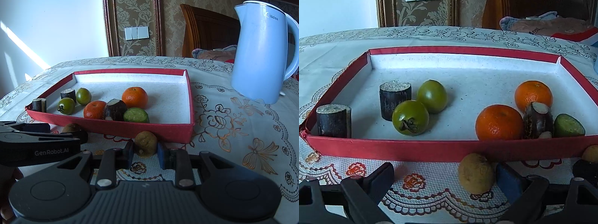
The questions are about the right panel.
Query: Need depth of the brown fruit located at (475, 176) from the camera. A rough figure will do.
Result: 14 cm
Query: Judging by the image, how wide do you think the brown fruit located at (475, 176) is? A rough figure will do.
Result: 3 cm
